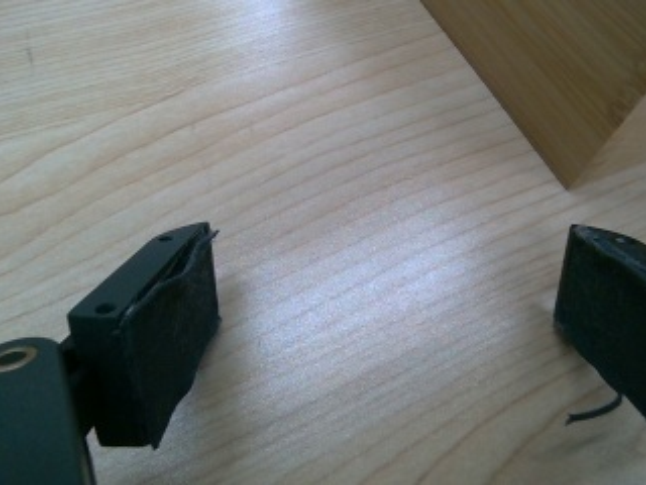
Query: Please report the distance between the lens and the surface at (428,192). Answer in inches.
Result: 4.6 inches.
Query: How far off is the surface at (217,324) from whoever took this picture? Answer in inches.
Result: 4.0 inches.
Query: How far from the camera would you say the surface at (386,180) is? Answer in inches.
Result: 4.7 inches.
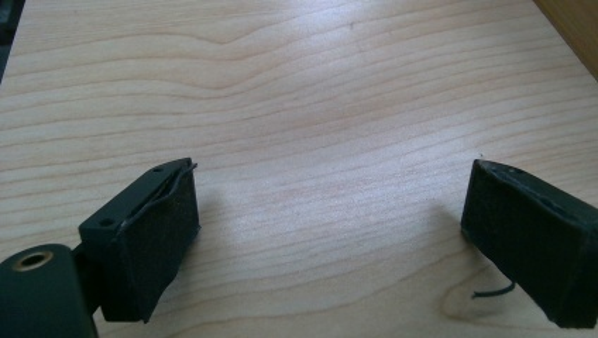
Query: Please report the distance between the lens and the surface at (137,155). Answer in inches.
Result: 4.3 inches.
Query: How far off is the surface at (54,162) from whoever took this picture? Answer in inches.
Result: 4.3 inches.
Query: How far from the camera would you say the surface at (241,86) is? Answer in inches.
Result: 4.8 inches.
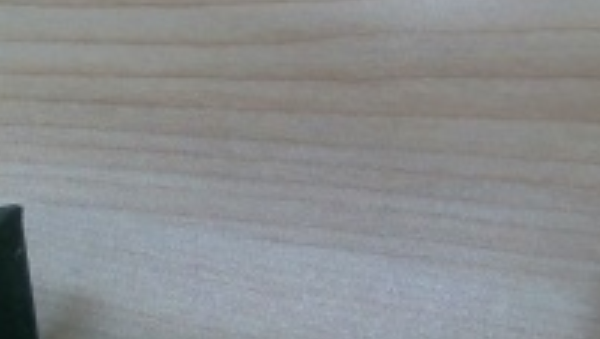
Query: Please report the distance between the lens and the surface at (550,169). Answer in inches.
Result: 4.5 inches.
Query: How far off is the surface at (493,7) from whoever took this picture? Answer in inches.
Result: 5.1 inches.
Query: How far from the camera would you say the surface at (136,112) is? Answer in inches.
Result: 4.6 inches.
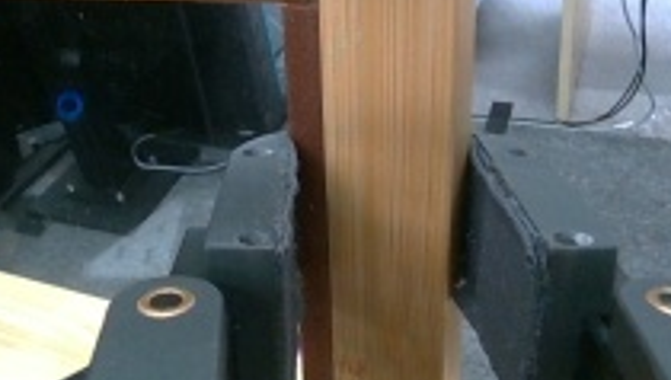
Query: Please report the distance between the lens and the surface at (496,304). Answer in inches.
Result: 3.5 inches.
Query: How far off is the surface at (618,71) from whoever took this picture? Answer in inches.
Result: 67.1 inches.
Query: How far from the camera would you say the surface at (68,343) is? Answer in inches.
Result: 16.1 inches.
